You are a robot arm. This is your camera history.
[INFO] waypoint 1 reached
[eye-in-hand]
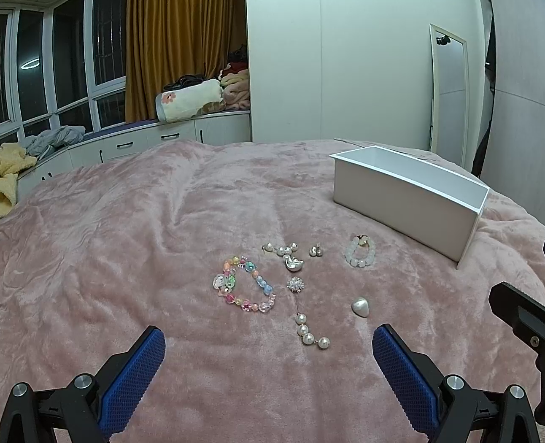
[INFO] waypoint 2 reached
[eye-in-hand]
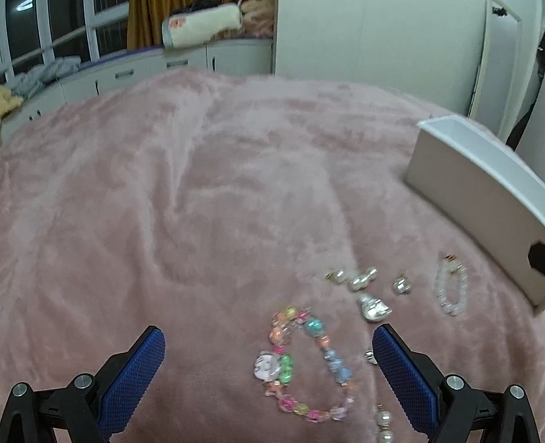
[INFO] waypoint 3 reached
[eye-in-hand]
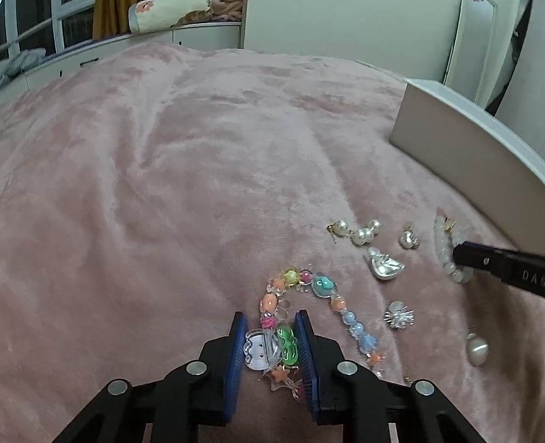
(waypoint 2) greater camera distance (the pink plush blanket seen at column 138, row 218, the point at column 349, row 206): point at column 349, row 206
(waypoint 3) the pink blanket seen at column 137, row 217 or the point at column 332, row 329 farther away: pink blanket seen at column 137, row 217
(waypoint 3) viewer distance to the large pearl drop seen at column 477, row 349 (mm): 130
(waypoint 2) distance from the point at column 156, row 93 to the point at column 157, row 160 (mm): 218
